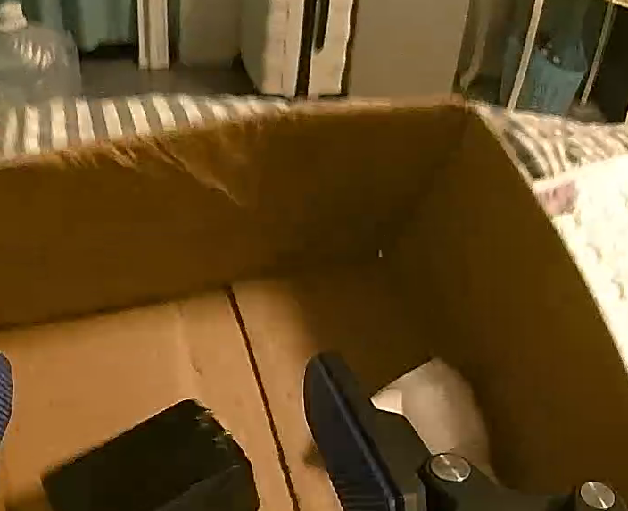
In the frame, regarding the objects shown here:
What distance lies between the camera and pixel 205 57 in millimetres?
2013

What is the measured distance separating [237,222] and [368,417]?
0.133m

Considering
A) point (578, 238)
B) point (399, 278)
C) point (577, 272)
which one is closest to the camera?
point (577, 272)

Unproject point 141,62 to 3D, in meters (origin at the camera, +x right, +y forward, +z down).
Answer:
(-0.639, 1.941, -0.745)

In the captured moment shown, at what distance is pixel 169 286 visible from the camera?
0.787 ft

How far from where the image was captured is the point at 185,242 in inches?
8.46

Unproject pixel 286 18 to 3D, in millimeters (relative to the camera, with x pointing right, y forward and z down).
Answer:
(-53, 1526, -694)

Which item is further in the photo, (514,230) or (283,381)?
(283,381)

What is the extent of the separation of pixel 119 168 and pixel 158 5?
194.5cm

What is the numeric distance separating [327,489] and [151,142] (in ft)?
0.527

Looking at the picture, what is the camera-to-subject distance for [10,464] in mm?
191

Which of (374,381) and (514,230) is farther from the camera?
(374,381)

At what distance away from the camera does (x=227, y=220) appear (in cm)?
21.3

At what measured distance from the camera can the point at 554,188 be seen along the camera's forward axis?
1.255 ft

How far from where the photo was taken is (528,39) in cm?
171.1

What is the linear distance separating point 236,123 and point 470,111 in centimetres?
10.2

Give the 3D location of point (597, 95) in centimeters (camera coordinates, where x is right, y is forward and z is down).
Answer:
(138.6, 227.3, -69.0)

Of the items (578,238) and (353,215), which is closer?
(353,215)

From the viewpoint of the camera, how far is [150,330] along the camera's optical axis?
24.1 centimetres

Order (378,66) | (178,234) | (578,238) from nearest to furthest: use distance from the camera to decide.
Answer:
(178,234) < (578,238) < (378,66)

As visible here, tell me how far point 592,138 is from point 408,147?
0.320m

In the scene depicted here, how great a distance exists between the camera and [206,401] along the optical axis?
0.232 m

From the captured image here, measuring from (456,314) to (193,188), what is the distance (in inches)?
5.39
